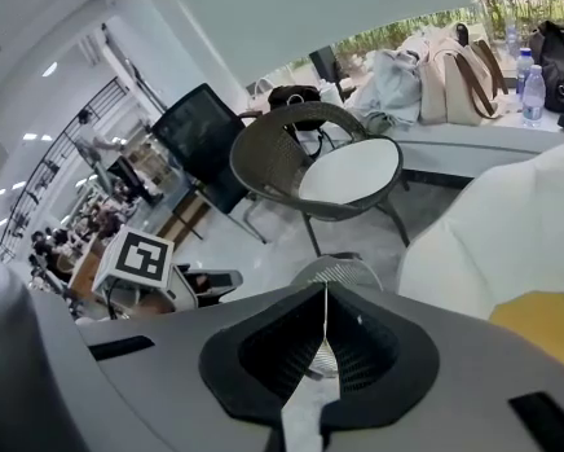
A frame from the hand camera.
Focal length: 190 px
(1) Tell me how far into the scene pixel column 336, row 224 sits, measured from the camera.
Options: 64 cm | 104 cm | 39 cm | 24 cm
Solution: 104 cm
(2) Estimate how far from the lens pixel column 188, row 106 is.
Options: 60 cm | 111 cm | 207 cm | 385 cm
Solution: 111 cm
(3) What is the depth value of pixel column 424, row 73?
Options: 55 cm | 121 cm | 37 cm | 81 cm
Solution: 37 cm
(4) distance camera pixel column 177, row 254
Options: 61 cm | 113 cm | 211 cm | 394 cm
Solution: 211 cm
(5) Please report how much more distance separates the camera from pixel column 374, row 215 than from pixel column 414, row 289.
Options: 55 cm | 82 cm
Solution: 55 cm
(6) Find the real distance, not the image one, between pixel column 188, row 106 and pixel column 177, row 254.
Options: 153 cm | 335 cm
Solution: 153 cm
(7) How far back from the lens is pixel column 493, row 286?
Options: 27 cm | 54 cm
Solution: 27 cm
